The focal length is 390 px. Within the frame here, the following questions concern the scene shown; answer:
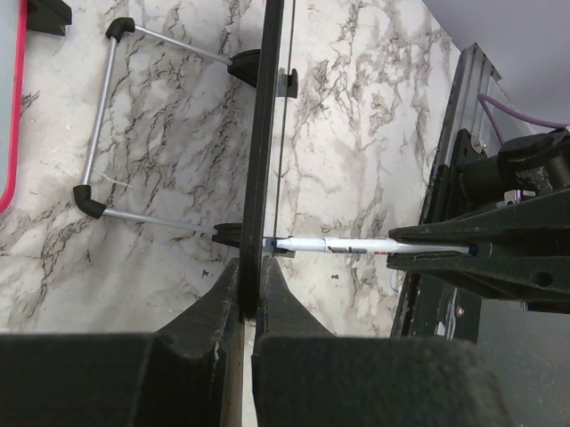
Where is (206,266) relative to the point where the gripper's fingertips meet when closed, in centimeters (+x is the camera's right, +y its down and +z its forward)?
(-4.9, 2.0, 14.8)

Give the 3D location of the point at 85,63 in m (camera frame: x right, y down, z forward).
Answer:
(-0.145, -0.109, 0.274)

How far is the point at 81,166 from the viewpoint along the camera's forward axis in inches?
10.11

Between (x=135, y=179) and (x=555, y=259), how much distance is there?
0.262 metres

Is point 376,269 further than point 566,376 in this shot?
No

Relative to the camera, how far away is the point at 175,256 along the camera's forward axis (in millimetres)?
283

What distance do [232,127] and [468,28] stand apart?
555mm

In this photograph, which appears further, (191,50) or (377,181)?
(377,181)

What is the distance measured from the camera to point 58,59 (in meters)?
0.263

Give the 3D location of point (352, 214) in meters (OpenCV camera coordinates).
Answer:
(0.070, 0.001, 0.409)

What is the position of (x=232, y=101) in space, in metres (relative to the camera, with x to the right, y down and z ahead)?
(-0.047, -0.101, 0.348)

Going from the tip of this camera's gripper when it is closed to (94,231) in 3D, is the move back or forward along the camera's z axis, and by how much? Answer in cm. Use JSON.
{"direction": "forward", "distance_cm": 10.4}

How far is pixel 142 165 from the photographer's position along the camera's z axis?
283 mm

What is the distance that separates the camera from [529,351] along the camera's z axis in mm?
566

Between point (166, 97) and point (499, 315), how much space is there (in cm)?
51.0

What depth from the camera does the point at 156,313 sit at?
26.5cm

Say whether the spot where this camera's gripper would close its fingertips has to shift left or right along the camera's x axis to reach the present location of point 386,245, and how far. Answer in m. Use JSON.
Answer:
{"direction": "right", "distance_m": 0.074}

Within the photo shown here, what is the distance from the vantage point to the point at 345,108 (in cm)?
44.4

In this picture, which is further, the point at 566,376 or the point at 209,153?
the point at 566,376

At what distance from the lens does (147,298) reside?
263 mm

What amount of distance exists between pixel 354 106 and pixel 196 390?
0.442 metres

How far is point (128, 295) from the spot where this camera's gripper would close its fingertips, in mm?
147

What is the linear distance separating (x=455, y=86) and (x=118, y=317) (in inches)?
23.84

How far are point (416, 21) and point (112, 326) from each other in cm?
60.4

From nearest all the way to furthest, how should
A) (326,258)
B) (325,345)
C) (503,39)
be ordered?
(325,345) → (326,258) → (503,39)

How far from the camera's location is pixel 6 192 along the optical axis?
211 mm

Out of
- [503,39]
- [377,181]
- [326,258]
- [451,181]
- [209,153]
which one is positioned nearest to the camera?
[209,153]
